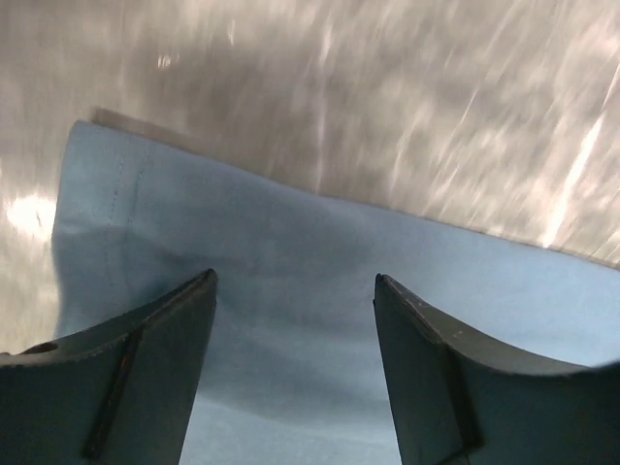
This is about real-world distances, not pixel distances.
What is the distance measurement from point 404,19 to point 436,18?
0.01 meters

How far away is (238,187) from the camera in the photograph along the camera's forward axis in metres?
0.14

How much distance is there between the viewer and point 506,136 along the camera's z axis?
16.3cm

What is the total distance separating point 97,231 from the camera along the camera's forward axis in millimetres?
137

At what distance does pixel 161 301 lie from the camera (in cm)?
10.9

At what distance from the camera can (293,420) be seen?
7.43 inches

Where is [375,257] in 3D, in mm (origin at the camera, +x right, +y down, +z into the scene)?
(29, 11, 168)

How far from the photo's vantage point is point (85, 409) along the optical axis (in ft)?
0.21

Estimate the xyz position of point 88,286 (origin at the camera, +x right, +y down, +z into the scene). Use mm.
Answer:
(-84, 21, 143)

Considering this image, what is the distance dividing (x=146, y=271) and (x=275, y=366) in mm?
74

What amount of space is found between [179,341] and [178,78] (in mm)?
86

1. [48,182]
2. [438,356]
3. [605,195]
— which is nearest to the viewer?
[438,356]

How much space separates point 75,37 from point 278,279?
11.0cm

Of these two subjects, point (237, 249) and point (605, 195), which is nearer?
point (237, 249)

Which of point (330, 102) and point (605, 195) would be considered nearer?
point (330, 102)

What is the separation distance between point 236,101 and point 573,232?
174 mm

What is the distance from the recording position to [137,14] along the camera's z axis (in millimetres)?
119

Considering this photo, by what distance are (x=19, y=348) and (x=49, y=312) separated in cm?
2.0

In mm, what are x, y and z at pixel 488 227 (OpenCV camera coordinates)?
(83, -2, 176)

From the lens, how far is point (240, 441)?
18.4cm

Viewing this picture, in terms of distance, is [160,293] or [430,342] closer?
[430,342]

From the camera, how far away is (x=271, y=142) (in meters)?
0.14

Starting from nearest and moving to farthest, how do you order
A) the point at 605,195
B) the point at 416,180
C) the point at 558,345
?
the point at 416,180 → the point at 605,195 → the point at 558,345
